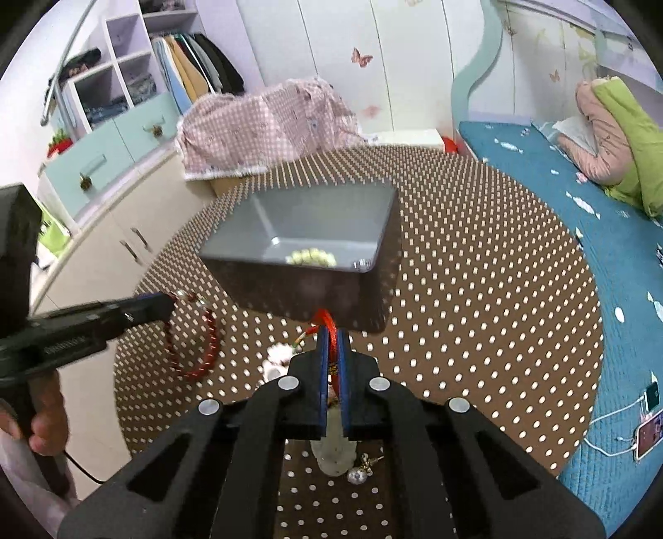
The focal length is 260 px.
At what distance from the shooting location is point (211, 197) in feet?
3.695

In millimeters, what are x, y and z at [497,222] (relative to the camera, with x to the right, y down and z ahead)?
(175, -51, 225)

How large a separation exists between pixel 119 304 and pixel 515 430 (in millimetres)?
261

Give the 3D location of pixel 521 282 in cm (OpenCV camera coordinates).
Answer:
(16.0, 1.0, 17.2)

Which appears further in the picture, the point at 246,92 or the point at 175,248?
the point at 246,92

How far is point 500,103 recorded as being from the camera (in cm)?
102.3

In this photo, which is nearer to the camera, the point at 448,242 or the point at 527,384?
the point at 527,384

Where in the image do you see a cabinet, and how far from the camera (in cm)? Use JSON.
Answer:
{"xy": [124, 231], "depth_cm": 70.0}

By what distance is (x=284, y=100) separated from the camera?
876 millimetres

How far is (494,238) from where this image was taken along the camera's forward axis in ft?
0.697

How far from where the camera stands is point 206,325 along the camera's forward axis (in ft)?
0.738

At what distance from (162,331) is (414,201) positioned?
0.323m

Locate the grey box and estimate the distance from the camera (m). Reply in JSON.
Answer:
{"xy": [290, 265], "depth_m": 0.151}

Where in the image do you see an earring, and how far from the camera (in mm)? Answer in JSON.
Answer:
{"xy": [356, 472], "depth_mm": 110}

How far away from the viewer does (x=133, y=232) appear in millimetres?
735

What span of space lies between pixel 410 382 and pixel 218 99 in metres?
1.467

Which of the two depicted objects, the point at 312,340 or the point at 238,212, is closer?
the point at 312,340

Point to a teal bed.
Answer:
(606, 252)

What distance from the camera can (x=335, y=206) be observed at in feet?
0.730

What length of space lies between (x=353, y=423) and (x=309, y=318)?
136mm

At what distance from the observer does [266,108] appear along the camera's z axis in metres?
0.767
